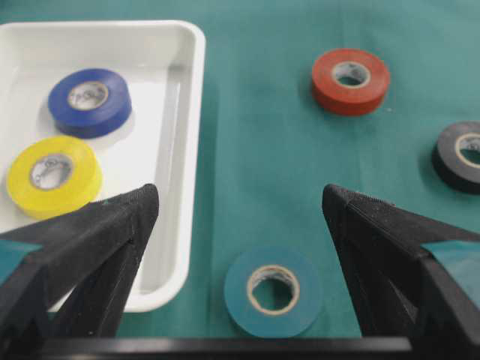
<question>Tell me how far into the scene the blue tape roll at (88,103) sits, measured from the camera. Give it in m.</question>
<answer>0.46 m</answer>
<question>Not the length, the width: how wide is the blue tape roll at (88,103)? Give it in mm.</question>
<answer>72 mm</answer>
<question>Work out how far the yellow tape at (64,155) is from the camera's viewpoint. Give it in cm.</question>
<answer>41 cm</answer>
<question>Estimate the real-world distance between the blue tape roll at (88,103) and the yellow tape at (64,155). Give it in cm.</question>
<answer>7 cm</answer>
